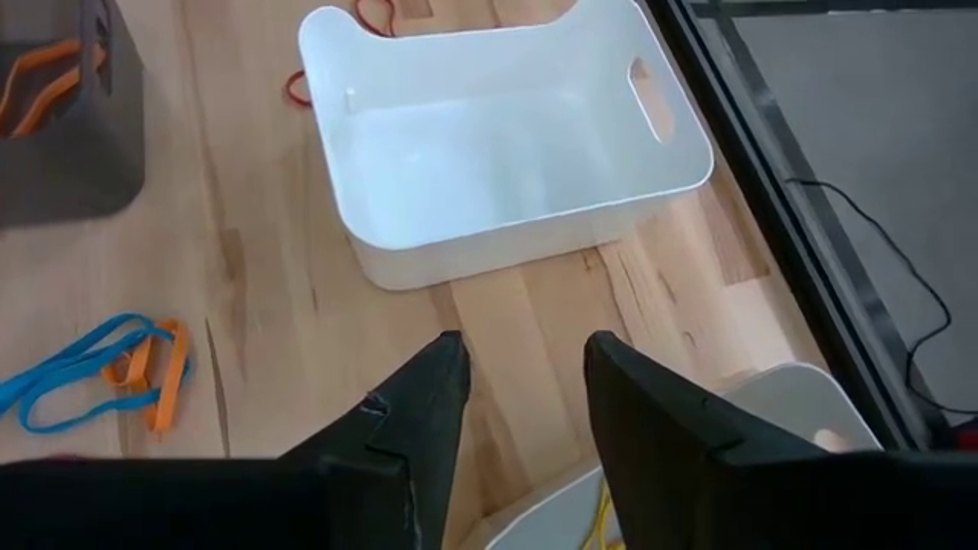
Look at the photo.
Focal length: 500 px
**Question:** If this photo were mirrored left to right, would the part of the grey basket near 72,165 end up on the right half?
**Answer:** yes

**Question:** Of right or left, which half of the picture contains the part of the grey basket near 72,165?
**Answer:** left

